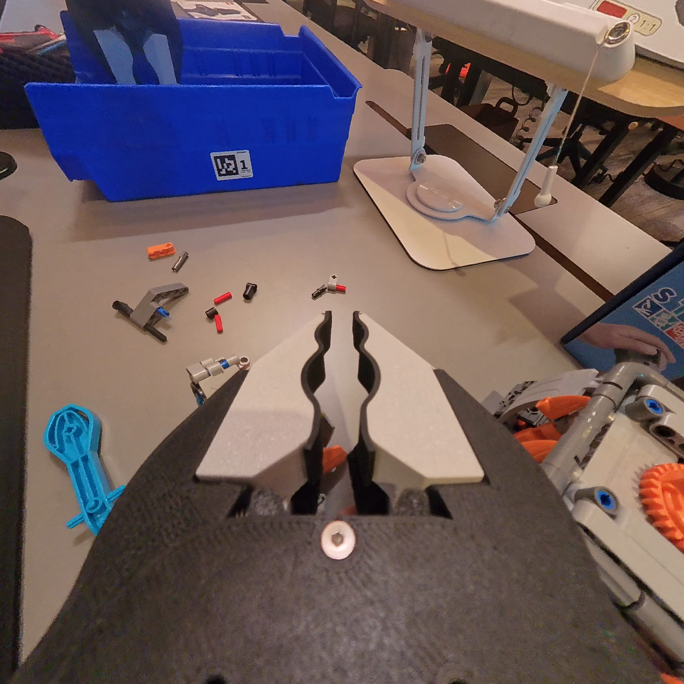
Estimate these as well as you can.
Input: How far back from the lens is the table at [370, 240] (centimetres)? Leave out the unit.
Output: 32.2
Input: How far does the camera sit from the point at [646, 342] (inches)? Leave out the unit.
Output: 8.2
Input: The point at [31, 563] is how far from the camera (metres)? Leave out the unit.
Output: 0.151
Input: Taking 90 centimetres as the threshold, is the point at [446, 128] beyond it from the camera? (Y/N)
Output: N.
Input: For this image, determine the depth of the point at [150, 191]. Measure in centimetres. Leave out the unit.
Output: 31.4
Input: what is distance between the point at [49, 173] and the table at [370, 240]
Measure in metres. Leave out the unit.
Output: 0.372
